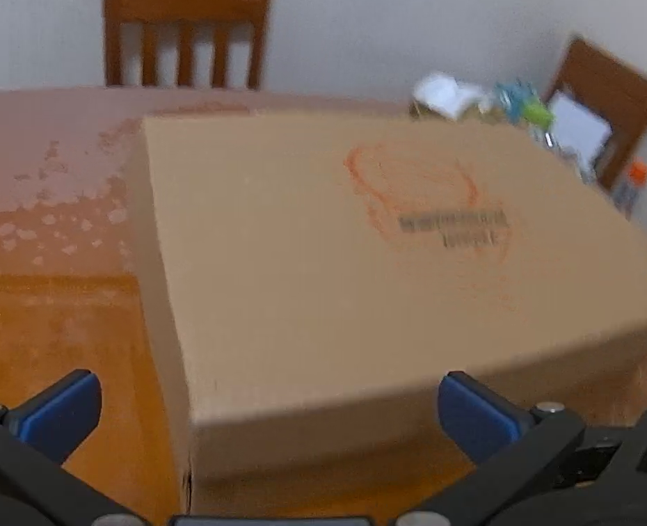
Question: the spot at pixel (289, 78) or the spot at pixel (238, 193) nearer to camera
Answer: the spot at pixel (238, 193)

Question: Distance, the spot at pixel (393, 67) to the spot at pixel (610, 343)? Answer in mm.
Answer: 1221 millimetres

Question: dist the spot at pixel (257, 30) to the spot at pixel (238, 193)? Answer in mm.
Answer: 999 millimetres

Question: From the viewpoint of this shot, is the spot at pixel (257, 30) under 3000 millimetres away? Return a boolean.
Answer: true

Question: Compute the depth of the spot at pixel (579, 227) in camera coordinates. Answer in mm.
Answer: 296 millimetres

